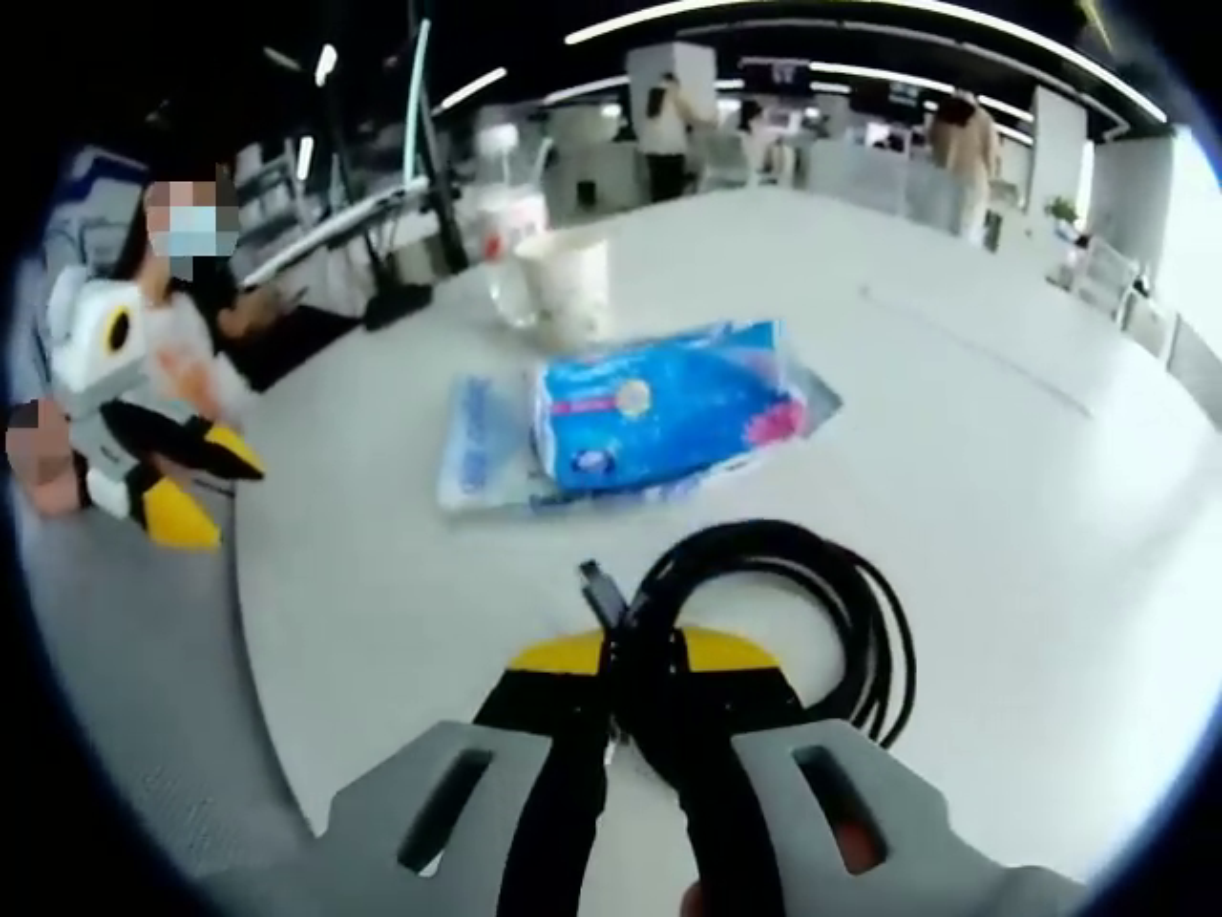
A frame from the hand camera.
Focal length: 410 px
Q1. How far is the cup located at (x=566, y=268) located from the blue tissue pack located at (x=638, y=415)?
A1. 4.5 in

